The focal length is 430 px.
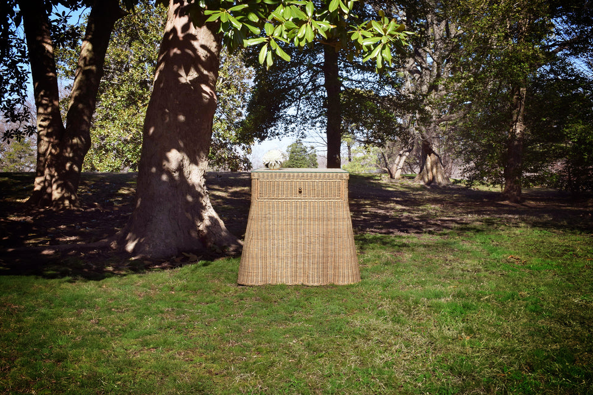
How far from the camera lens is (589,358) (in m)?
3.50

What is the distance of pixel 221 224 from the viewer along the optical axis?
7.96 meters

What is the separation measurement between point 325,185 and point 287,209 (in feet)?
1.85

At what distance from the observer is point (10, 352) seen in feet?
11.8

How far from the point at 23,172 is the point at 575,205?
2086 centimetres

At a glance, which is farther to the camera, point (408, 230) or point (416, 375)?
point (408, 230)

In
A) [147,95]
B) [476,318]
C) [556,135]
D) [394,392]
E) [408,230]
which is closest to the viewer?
[394,392]

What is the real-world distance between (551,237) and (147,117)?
8314 mm

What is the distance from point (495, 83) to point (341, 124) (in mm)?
5635

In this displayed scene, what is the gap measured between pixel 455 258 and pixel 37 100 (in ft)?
35.2

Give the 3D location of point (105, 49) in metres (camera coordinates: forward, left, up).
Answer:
(11.40, 5.05, 3.91)

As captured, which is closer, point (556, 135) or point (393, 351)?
point (393, 351)

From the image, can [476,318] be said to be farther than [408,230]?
No

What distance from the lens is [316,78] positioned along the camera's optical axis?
1620cm

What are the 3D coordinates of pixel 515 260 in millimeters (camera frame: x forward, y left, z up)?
(7004, -3542, -1027)

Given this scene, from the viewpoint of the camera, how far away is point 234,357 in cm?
361

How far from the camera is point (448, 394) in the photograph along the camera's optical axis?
3049 mm

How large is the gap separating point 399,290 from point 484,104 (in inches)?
495

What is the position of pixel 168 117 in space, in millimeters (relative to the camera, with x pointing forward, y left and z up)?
(7228, 2143, 1333)

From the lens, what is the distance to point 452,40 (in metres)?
18.9

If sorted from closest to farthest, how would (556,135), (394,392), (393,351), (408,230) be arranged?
1. (394,392)
2. (393,351)
3. (408,230)
4. (556,135)

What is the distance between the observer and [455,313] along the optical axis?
14.9 ft

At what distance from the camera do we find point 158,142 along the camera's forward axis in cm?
727
